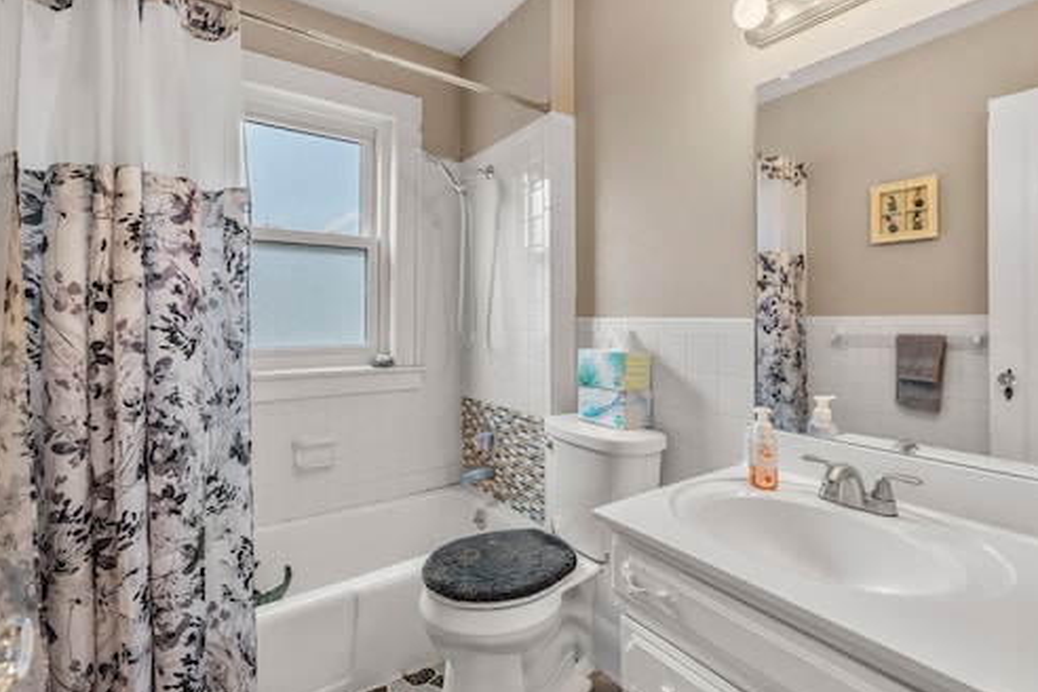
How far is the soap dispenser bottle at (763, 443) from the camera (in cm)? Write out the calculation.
Edges: (763, 406), (763, 491)
Physical span ≈ 18.8 cm
Span in pixels = 491 − 406 = 85 px
Focal length ≈ 530 px
Depth = focal length × physical span ÷ span in pixels = 530 × 18.8 ÷ 85 = 117.2 cm
